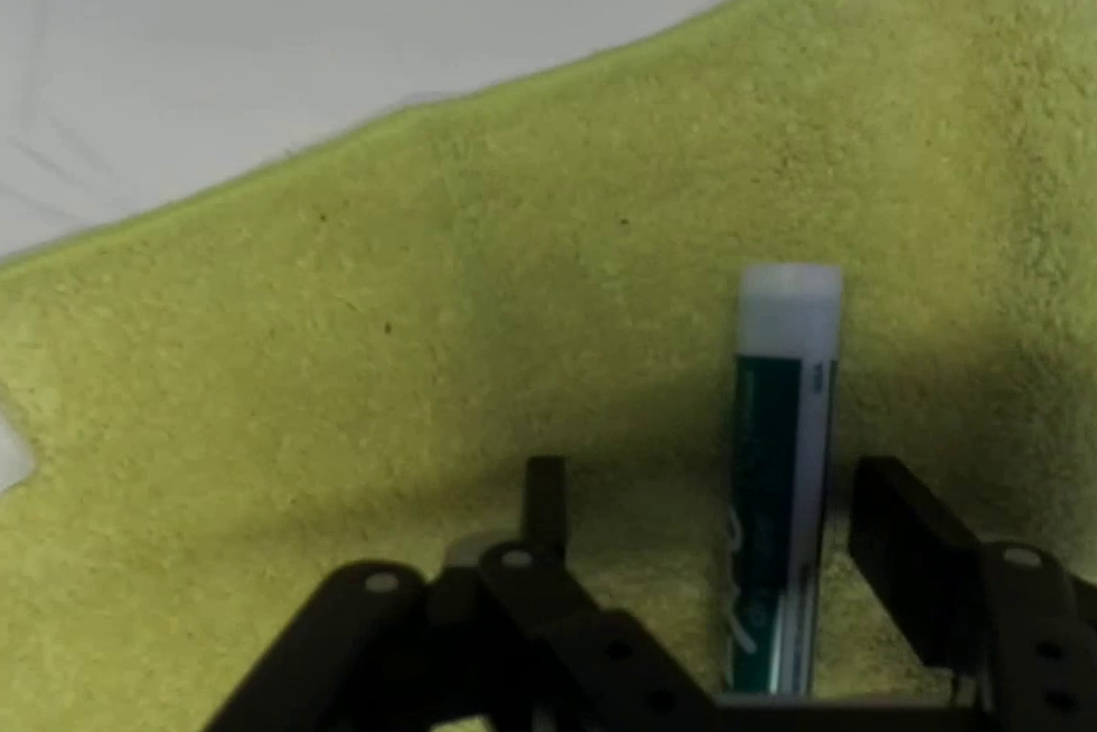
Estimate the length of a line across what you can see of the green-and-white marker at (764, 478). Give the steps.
Physical size: about 1.8 cm
Edge pixels: (730, 476), (829, 483)
Size in pixels = sqrt((829 - 730)^2 + (483 - 476)^2) = 99 px
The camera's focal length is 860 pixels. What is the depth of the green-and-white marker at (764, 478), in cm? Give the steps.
Depth = focal length * physical size / size in pixels = 860 * 1.8 / 99 = 15.6 cm
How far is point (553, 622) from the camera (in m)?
0.103
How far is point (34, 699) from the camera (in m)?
0.185
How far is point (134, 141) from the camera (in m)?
0.174
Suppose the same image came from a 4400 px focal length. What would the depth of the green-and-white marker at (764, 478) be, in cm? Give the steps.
Depth = focal length * physical size / size in pixels = 4400 * 1.8 / 99 = 80.0 cm
